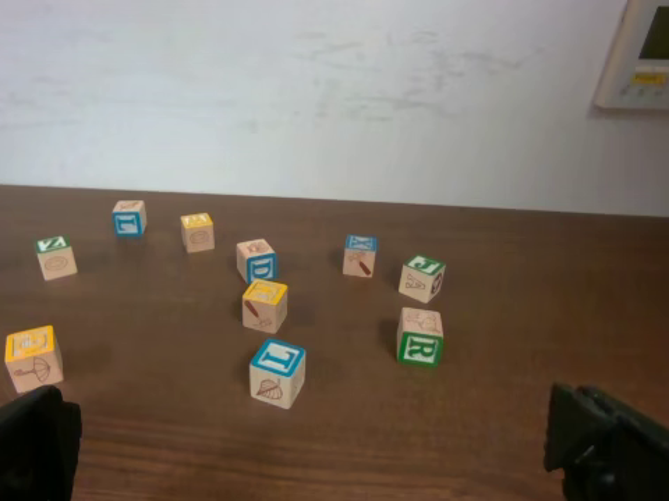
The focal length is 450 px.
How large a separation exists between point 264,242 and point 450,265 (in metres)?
0.204

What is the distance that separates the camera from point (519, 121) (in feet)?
1.930

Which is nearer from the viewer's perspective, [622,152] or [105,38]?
[105,38]

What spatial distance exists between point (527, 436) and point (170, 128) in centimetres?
51.5

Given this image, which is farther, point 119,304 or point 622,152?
point 622,152

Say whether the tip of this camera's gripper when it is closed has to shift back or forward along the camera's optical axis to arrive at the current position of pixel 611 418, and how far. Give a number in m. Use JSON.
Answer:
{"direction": "back", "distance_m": 0.017}

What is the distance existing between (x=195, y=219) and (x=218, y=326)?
5.91 inches

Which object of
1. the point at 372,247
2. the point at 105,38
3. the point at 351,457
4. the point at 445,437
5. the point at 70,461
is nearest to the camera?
the point at 70,461

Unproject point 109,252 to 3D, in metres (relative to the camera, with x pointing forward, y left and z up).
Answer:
(0.465, 0.243, -0.002)

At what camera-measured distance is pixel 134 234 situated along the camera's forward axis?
500 millimetres

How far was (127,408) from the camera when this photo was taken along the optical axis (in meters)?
0.294

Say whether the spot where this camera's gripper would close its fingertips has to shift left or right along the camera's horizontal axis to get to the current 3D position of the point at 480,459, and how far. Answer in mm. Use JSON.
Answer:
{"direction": "right", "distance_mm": 100}

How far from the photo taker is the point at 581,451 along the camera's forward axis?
3.14 inches

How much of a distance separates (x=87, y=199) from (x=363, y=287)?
0.395 metres

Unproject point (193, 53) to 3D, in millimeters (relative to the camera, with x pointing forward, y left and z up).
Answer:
(530, 171, 239)

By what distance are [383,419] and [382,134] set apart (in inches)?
15.15

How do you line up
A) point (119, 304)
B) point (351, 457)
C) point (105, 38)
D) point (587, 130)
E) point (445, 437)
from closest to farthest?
point (351, 457)
point (445, 437)
point (119, 304)
point (105, 38)
point (587, 130)

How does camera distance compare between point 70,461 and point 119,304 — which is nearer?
point 70,461

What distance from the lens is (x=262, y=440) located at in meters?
0.285

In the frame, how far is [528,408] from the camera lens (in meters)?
0.333

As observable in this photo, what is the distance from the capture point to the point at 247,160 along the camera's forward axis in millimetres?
599

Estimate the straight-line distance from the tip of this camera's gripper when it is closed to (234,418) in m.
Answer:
0.225

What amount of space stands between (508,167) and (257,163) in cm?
33.2

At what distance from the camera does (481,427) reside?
1.030ft

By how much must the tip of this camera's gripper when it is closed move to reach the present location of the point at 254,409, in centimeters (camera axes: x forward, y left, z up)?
(21.1, 4.5, -7.5)

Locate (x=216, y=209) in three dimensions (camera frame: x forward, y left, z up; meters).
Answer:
(0.579, 0.155, 0.054)

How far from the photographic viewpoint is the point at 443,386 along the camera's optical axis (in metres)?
0.344
